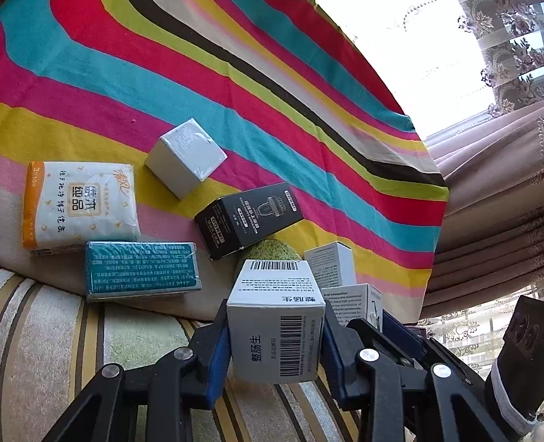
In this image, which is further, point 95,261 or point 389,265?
point 389,265

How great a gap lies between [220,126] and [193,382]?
245mm

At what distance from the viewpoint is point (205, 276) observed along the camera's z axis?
0.594 feet

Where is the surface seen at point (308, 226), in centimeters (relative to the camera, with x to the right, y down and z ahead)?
(4.2, 0.7, 29.3)

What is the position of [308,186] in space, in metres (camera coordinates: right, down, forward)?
(0.047, -0.045, 0.328)

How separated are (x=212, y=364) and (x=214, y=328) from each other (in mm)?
21

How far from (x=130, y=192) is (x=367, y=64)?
2.216 ft

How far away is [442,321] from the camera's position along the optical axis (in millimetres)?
1008

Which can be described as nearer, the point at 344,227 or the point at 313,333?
the point at 313,333

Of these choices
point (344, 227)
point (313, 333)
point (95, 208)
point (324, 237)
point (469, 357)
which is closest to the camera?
point (313, 333)

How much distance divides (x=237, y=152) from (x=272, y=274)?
0.166m

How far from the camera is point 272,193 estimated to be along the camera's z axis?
0.683 ft

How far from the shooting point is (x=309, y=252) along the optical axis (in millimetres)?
246

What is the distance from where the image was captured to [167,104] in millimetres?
213

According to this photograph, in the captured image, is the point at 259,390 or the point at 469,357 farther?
the point at 469,357

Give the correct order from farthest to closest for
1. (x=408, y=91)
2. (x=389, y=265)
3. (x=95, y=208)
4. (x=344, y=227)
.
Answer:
1. (x=408, y=91)
2. (x=389, y=265)
3. (x=344, y=227)
4. (x=95, y=208)

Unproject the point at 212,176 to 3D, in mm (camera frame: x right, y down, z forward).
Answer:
(-54, -41, 221)

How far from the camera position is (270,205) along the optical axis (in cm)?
20.1

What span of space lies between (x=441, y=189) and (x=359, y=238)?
0.360m

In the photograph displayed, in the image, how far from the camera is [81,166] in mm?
116

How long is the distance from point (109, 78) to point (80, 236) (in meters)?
0.166

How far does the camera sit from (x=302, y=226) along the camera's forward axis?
28.7cm

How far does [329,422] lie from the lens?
0.115m
